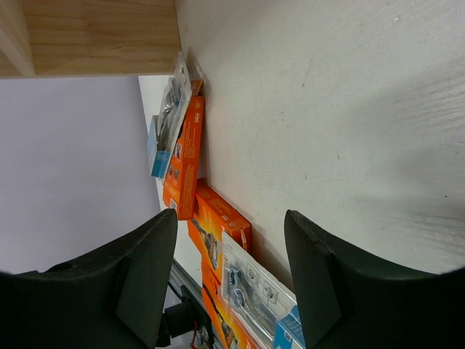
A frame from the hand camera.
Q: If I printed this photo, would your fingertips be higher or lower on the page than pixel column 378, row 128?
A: lower
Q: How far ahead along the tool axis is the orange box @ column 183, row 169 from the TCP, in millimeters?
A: 177 mm
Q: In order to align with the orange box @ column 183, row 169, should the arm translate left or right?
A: left
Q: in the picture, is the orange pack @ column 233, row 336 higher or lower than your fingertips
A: lower
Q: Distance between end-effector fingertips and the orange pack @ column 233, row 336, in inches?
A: 11.2 in
